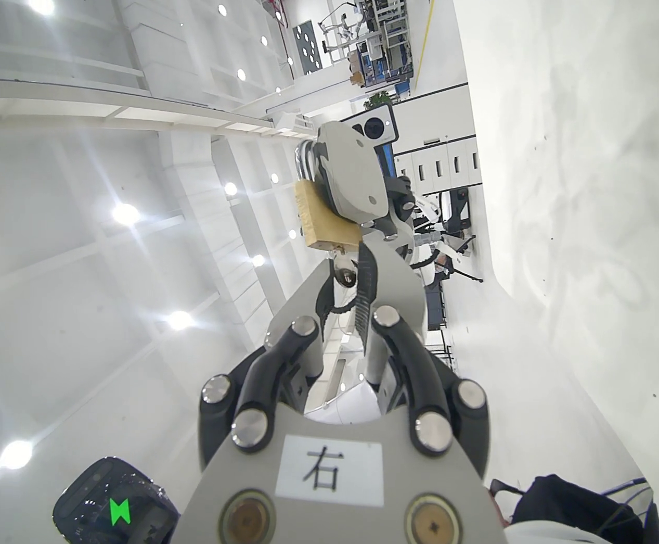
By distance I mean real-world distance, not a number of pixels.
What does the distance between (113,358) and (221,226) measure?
2112 mm

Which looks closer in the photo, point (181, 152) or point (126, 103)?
point (126, 103)

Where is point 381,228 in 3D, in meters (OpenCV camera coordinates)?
(0.036, -0.029, 0.163)

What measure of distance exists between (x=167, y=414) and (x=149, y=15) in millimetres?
4957

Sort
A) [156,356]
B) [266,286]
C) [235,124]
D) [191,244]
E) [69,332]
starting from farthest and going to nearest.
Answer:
1. [266,286]
2. [235,124]
3. [191,244]
4. [156,356]
5. [69,332]

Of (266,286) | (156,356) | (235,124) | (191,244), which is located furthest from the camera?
(266,286)

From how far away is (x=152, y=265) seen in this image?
2916 mm

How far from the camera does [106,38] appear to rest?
240.6 centimetres

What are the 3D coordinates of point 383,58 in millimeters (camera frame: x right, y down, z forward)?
(1090, -4225, 4586)

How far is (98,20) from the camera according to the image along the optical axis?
7.539ft

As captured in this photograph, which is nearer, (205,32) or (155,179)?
(155,179)

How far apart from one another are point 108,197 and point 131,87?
1427mm

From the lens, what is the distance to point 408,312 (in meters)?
0.097

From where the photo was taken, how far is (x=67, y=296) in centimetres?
217.1

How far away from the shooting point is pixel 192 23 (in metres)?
3.346

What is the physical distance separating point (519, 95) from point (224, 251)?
13.034 ft

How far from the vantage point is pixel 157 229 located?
298.1 cm

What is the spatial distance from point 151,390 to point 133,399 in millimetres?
203

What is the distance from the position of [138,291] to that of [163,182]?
4.503ft

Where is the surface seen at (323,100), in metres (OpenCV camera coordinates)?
(-0.092, -3.439, 4.799)

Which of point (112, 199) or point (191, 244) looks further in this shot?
point (191, 244)

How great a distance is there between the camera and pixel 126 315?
8.627 feet

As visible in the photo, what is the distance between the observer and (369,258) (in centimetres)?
11.2
